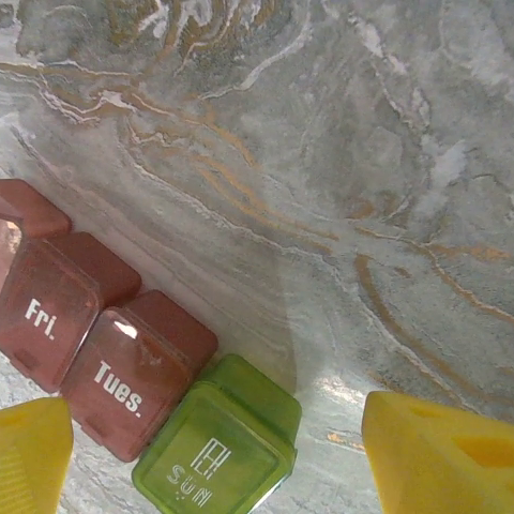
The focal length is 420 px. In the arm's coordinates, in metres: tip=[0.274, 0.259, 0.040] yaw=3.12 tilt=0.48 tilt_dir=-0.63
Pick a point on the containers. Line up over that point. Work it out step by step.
Containers: at (99, 352)
Spot straight below the gripper: (221, 409)
Gap right in the picture ≈ -0.033 m
Gap up in the picture ≈ 0.009 m
Picture right, in the arm's axes = (cos(yaw), sin(yaw)) = (cos(3.12), sin(3.12)) = (-1.000, 0.022)
Picture up, in the arm's axes = (-sin(yaw), cos(yaw)) = (-0.022, -1.000)
Move = gap right × picture right + gap up × picture up = -0.033 × (-1.000, 0.022) + 0.009 × (-0.022, -1.000) = (0.033, -0.010) m
New position = tip + move = (0.274, 0.259) + (0.033, -0.010) = (0.307, 0.249) m
Length of the move = √(0.033² + (-0.010)²) = 0.034 m
Already lined up (within 0.02 m)? 0.034 ≥ 0.02, so no
